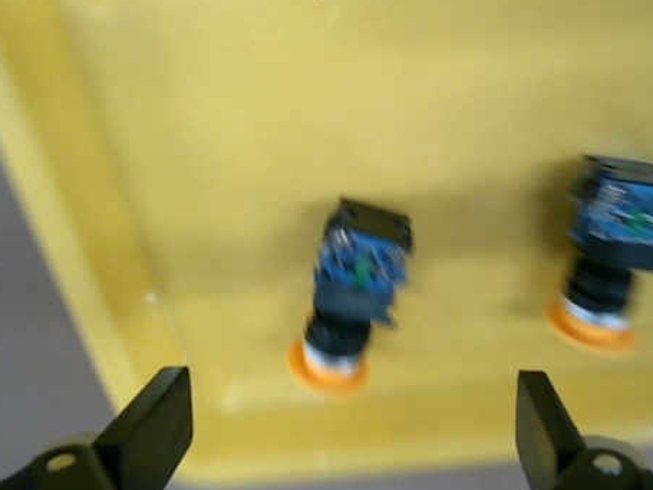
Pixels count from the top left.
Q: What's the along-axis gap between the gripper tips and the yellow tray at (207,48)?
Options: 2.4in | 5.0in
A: 2.4in
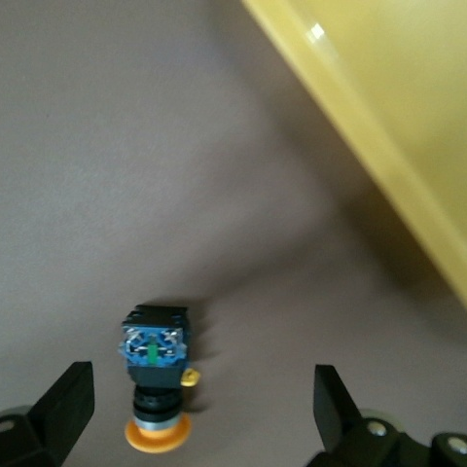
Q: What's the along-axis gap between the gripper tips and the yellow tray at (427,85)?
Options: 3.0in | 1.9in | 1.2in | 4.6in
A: 1.9in
